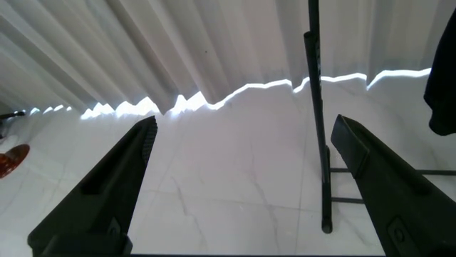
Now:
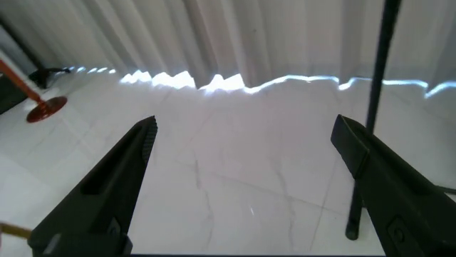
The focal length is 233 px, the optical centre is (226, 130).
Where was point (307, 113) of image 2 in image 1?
[270, 120]
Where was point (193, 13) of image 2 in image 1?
[143, 45]
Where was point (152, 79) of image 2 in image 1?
[115, 110]
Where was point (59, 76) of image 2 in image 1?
[12, 121]
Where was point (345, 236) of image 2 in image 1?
[322, 231]
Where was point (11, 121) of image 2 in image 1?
out of view
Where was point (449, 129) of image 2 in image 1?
[388, 114]
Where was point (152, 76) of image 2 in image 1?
[114, 107]
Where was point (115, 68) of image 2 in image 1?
[71, 105]
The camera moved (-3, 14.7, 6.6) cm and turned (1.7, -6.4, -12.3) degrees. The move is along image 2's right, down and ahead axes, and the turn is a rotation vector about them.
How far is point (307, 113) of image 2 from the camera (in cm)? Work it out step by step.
Match in image 1: (270, 120)
Lens distortion: small
Corrected for the turn = (270, 120) rotated by (-1.7, 6.4, 12.3) degrees = (298, 139)
Parallax in y = 139 − 113 = 26 px
Pixels from centre = 139 − 130 = 9 px
Depth = (focal length × move down − pixels from centre × move ahead) / parallax = (233 × 14.7 − 9 × 6.6) / 26 = (3425.1 − 59.4) / 26 = 3365.7 / 26 = 129.4 cm
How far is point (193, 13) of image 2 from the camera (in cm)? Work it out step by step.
Match in image 1: (143, 45)
Lens distortion: small
Corrected for the turn = (143, 45) rotated by (-1.7, 6.4, 12.3) degrees = (190, 43)
Parallax in y = 43 − 13 = 30 px
Pixels from centre = 43 − 130 = -87 px
Depth = (focal length × move down − pixels from centre × move ahead) / parallax = (233 × 14.7 − (-87) × 6.6) / 30 = (3425.1 − (-574.2)) / 30 = 3999.3 / 30 = 133.3 cm
